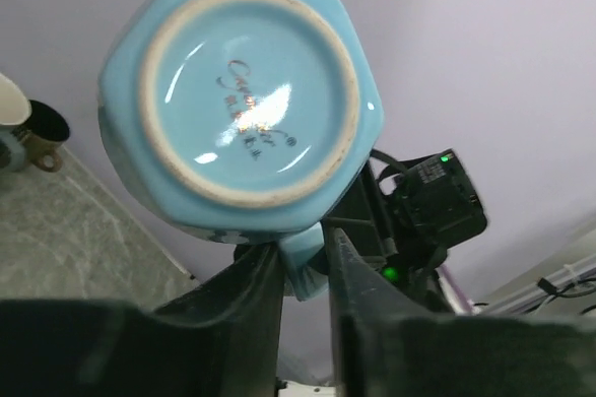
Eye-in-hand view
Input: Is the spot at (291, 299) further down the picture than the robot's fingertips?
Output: Yes
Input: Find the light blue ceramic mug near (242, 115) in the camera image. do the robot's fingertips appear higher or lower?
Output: Lower
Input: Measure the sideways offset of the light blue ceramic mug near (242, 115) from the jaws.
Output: Left 14 millimetres
